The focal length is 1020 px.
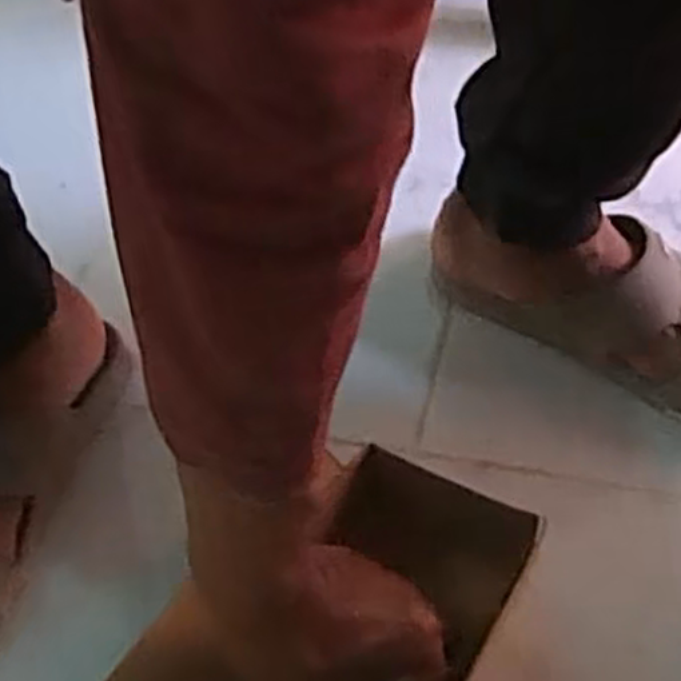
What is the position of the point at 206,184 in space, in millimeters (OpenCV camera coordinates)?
(-36, -42, 286)

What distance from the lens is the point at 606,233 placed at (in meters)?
0.605

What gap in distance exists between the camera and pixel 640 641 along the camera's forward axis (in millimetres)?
521

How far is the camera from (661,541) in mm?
556

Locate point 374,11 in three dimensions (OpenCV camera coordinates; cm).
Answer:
(0.9, -8.6, 27.4)

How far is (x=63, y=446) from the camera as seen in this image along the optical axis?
1.952ft

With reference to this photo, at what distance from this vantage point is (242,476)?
14.43 inches

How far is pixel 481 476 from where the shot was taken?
1.977 feet

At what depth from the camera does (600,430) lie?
23.99 inches

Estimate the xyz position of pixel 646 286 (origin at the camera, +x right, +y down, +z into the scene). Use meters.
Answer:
(0.182, -0.031, 0.598)

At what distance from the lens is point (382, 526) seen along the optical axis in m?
0.540

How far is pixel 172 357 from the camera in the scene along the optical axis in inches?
13.40
